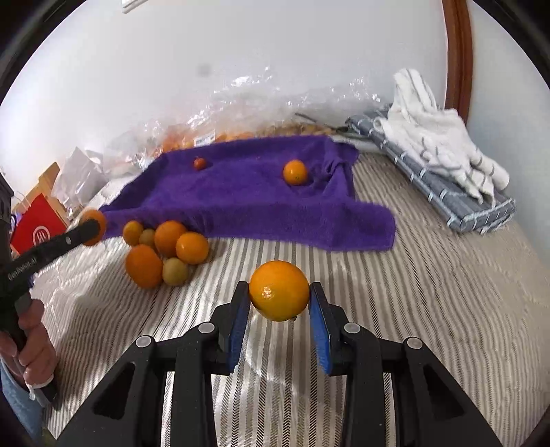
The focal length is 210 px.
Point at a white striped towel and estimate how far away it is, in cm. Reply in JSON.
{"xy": [439, 137], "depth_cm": 20.9}
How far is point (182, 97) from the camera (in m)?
0.419
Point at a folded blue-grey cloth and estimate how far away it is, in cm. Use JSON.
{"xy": [447, 196], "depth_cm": 18.9}
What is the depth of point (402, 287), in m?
0.152
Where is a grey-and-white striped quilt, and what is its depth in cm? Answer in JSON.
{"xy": [429, 275], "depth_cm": 15.4}
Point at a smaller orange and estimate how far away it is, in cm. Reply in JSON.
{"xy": [279, 291], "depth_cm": 10.0}
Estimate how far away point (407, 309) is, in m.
0.137
